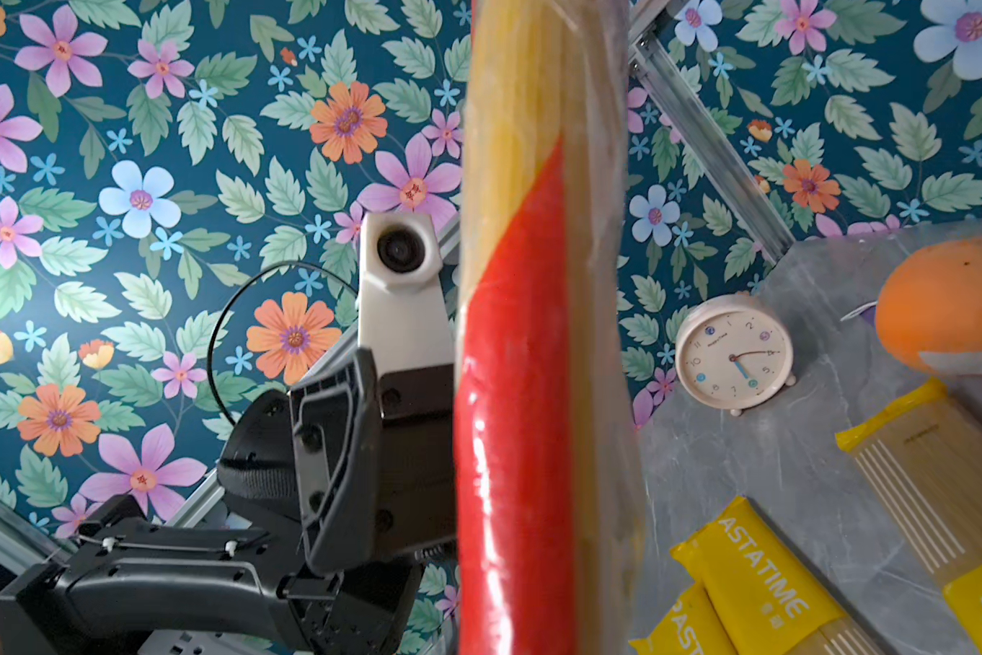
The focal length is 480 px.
Confirm or deny: the yellow PASTATIME pack near (771, 599) is wider than 0.04 m.
Answer: yes
Figure out the length of the yellow PASTATIME pack near (771, 599). Measure in metres. Roughly is fine. Just the number.
Answer: 0.12
From where the camera stands, is the pale round clock or the yellow PASTATIME pack near (771, 599) closer?
Answer: yellow PASTATIME pack
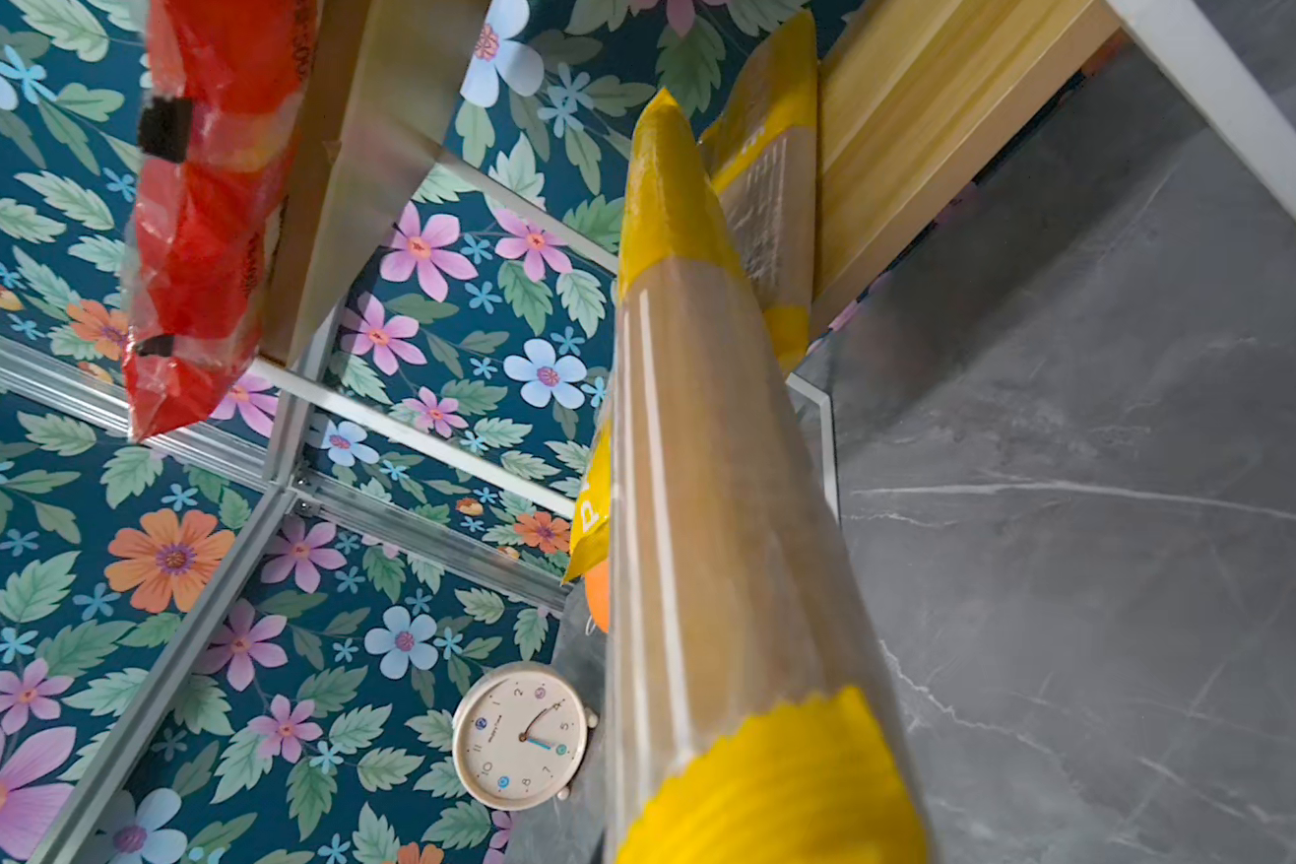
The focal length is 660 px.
Confirm or deny: the pale round clock is wider than 0.057 m.
Answer: yes
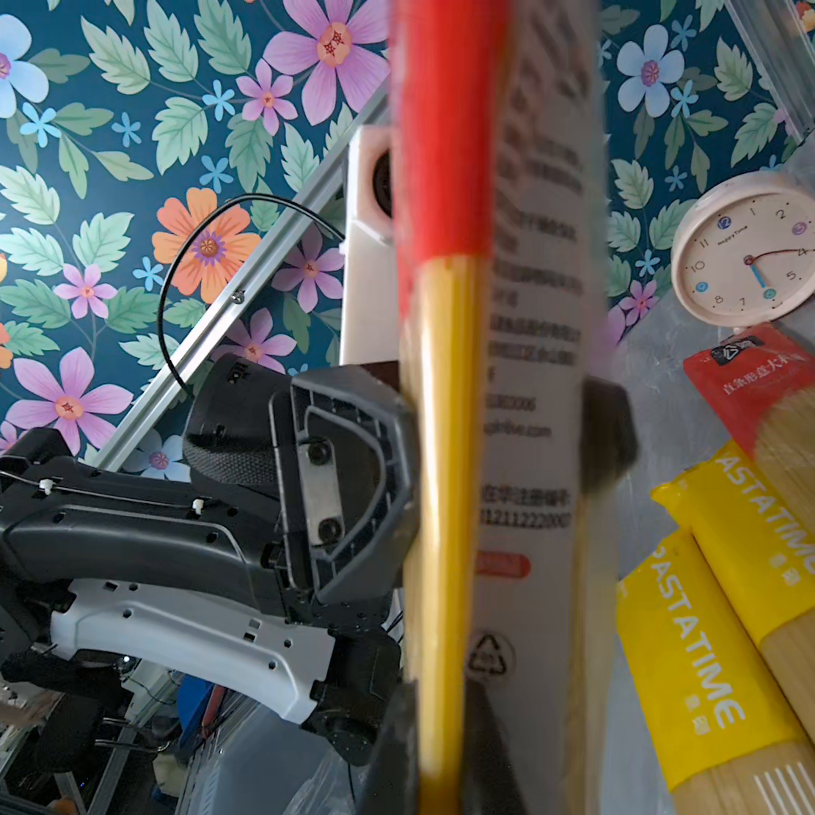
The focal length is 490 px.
Confirm or deny: the yellow pack near (718, 713) is wider than 0.17 m.
Answer: no
